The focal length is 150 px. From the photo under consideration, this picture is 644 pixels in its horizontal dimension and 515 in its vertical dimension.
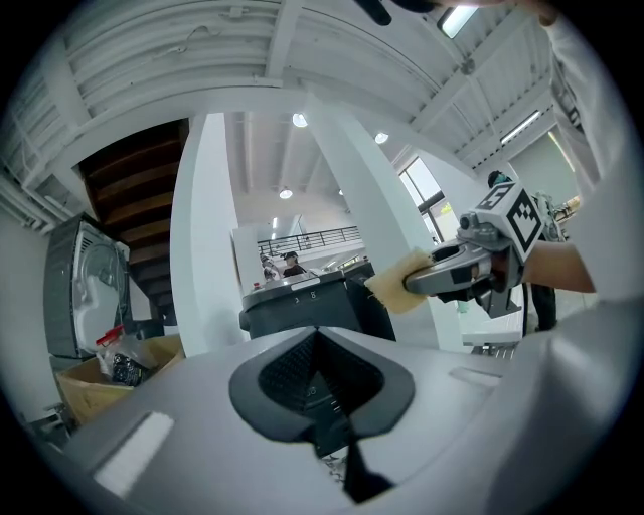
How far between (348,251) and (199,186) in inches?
256.61

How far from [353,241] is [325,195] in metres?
2.572

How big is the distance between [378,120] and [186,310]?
7.131 feet

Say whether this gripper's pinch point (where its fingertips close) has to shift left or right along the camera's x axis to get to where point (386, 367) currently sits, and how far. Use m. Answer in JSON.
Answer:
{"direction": "right", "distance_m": 0.021}

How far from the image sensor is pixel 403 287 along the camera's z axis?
175 millimetres

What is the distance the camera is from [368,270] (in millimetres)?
980

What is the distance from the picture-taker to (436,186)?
4584 millimetres

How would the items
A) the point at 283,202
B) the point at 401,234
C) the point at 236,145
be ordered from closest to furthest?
the point at 401,234
the point at 236,145
the point at 283,202

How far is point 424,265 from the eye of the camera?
6.48 inches

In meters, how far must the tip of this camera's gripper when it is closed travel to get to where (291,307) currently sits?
0.560

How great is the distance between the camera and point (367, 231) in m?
0.720

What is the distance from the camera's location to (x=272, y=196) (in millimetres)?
6084

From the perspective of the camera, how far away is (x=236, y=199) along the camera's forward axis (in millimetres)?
5548

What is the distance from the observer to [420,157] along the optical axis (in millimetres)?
4299

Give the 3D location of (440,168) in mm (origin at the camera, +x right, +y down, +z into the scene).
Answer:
(3999, -2821, 3772)

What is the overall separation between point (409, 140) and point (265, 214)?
536.7cm

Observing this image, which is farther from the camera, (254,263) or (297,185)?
(297,185)

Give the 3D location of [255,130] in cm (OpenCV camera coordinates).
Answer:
(-190.7, -376.3, 362.6)

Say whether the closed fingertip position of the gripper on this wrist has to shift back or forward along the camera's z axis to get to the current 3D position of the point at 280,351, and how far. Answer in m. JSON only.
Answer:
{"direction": "back", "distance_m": 0.040}

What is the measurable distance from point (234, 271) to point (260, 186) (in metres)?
5.414

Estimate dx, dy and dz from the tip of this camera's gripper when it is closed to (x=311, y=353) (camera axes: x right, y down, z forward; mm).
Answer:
(-13, 16, -15)

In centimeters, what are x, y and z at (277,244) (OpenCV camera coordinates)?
(-170.9, -39.1, 618.1)

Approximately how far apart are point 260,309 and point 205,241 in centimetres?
46.2

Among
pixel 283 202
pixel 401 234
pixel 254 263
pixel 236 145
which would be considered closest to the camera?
pixel 401 234

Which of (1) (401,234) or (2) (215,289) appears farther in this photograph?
(2) (215,289)

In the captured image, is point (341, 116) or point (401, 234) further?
point (341, 116)

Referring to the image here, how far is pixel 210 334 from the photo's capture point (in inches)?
18.39
